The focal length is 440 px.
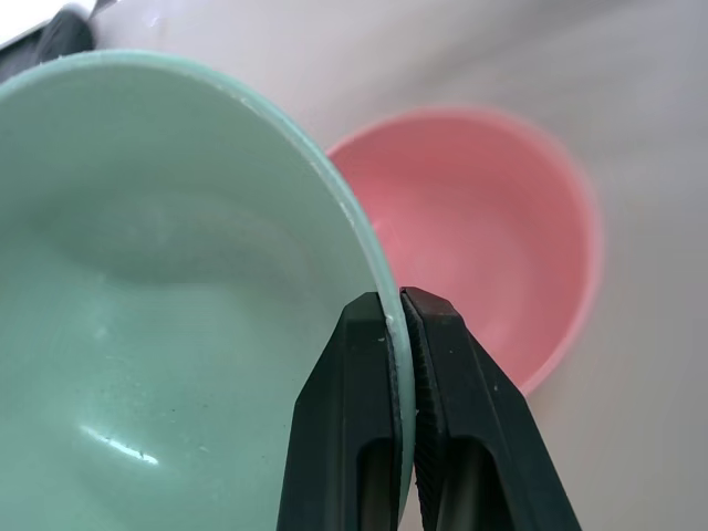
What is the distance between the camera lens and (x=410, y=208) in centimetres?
22.9

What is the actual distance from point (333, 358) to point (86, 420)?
10.4 centimetres

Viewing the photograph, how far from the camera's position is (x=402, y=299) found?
0.081m

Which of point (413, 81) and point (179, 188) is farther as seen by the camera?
point (413, 81)

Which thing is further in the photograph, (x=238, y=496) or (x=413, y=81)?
(x=413, y=81)

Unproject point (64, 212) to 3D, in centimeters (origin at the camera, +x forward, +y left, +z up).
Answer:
(12.1, 8.0, 1.6)

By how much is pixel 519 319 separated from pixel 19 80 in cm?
17.7

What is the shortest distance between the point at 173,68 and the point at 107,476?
0.117m

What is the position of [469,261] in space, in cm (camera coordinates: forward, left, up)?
(20.6, -5.5, 0.3)

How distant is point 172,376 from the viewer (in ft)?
0.418

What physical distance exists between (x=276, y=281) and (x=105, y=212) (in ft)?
0.172

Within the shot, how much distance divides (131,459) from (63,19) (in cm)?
56.4

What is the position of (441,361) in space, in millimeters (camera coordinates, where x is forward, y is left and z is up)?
(67, -14, -14)

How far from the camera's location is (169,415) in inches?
5.02

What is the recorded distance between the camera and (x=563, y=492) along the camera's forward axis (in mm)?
55

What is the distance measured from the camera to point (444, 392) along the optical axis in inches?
2.48

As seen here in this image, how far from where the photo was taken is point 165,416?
12.8 cm

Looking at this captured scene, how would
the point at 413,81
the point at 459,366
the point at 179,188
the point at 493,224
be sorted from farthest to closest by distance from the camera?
the point at 413,81 → the point at 493,224 → the point at 179,188 → the point at 459,366

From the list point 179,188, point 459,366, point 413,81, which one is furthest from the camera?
point 413,81

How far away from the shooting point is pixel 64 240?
12.5cm

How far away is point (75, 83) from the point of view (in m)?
0.085

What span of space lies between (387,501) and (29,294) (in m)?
0.121
